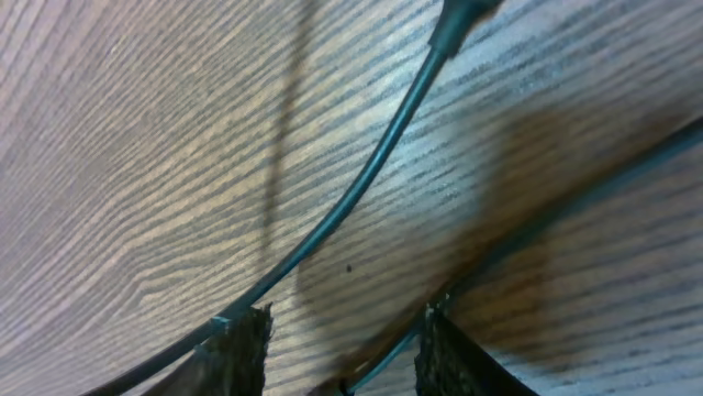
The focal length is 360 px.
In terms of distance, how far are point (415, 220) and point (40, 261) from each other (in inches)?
7.75

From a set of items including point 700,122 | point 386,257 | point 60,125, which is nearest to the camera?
point 700,122

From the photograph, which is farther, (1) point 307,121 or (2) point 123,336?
(2) point 123,336

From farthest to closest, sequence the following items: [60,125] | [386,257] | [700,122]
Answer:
[60,125], [386,257], [700,122]

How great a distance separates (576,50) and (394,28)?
4.3 cm

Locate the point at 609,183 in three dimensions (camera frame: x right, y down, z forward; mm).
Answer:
(59, -3, 80)

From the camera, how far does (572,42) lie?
0.259ft

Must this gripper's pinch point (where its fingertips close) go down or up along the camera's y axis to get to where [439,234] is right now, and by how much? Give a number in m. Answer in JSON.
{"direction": "up", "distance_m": 0.024}

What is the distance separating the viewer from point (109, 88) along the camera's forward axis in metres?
0.14

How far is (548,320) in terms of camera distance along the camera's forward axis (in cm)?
8.8

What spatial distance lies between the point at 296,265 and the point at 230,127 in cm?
5.2

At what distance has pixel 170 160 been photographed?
13.4 centimetres

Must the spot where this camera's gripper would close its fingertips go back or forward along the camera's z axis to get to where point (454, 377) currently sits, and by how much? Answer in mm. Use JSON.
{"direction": "back", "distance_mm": 24}

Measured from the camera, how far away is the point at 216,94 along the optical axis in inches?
4.76

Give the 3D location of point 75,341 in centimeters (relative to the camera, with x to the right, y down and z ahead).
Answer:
(-13.8, 7.3, 17.8)

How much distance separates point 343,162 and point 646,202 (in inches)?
2.89

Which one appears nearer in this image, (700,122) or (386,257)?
(700,122)

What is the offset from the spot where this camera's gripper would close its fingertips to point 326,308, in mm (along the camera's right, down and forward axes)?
(-7, 1, 20)

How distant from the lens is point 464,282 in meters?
0.10

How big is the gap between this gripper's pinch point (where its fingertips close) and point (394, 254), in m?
0.02

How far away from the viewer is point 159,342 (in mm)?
151

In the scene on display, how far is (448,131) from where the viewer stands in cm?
9.2

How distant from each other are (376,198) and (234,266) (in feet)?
0.20

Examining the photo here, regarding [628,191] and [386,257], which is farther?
[386,257]

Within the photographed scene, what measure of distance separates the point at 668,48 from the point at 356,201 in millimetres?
78

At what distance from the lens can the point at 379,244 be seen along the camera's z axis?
0.10m

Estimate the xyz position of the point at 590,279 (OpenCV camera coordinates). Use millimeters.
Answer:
(57, 20, 84)
